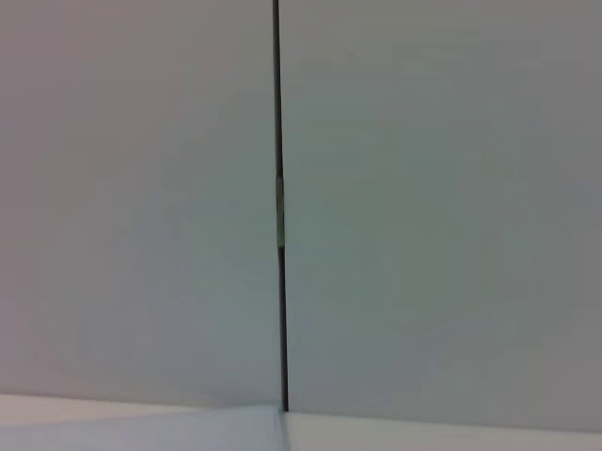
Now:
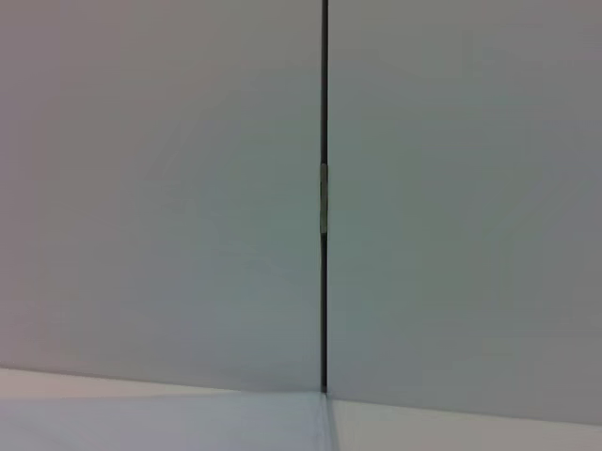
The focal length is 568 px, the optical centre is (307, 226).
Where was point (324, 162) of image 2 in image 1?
[279, 175]
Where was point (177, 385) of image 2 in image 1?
[133, 401]
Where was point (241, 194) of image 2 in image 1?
[196, 207]
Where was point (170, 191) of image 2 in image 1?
[124, 204]
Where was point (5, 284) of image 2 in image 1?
out of view
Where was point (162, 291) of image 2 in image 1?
[116, 306]
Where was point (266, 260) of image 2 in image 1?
[223, 274]
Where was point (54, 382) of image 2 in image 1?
[5, 400]
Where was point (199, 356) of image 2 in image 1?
[155, 371]
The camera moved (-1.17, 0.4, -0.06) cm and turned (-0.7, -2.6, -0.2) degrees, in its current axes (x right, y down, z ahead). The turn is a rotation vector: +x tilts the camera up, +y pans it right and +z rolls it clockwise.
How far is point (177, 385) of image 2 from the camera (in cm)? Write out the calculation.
In image 1: (133, 401)
Lens distortion: small
Corrected for the turn = (133, 401) rotated by (0.7, 2.6, 0.2) degrees = (161, 391)
Parallax in x = 161 - 177 = -16 px
Pixels from centre = 161 - 307 = -146 px
Depth = (focal length * move right - pixels from centre * move ahead) / parallax = (568 * (-1.17) - (-146) * (-0.06)) / (-16) = (-664.56 - 8.76) / (-16) = -673.32 / (-16) = 42.1 cm
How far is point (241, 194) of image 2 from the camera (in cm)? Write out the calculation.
In image 1: (196, 207)
Lens distortion: small
Corrected for the turn = (196, 207) rotated by (0.7, 2.6, 0.2) degrees = (223, 200)
Parallax in x = 223 - 241 = -18 px
Pixels from centre = 223 - 307 = -84 px
Depth = (focal length * move right - pixels from centre * move ahead) / parallax = (568 * (-1.17) - (-84) * (-0.06)) / (-18) = (-664.56 - 5.04) / (-18) = -669.6 / (-18) = 37.2 cm
